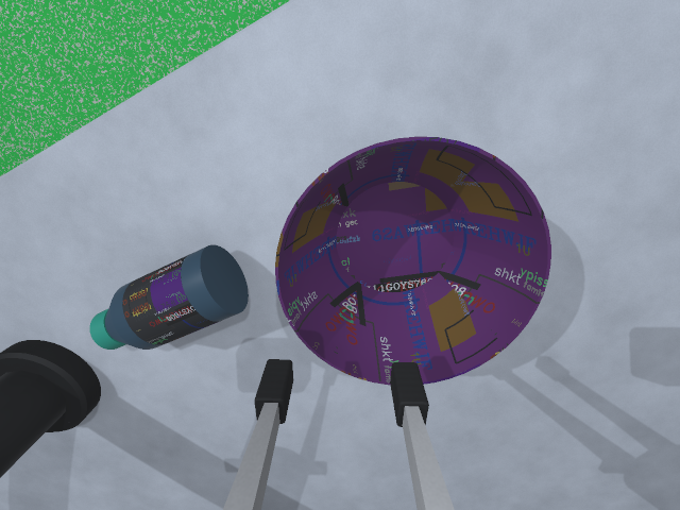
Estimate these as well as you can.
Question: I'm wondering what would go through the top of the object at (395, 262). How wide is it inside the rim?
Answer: 0.138 m

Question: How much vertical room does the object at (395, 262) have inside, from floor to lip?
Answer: 0.063 m

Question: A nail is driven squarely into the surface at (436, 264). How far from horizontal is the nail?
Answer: 89 deg

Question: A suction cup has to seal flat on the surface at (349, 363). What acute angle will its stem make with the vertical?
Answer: 79 deg

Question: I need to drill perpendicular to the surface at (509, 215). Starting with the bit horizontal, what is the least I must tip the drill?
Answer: 22 deg

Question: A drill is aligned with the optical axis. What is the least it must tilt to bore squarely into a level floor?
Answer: 22 deg

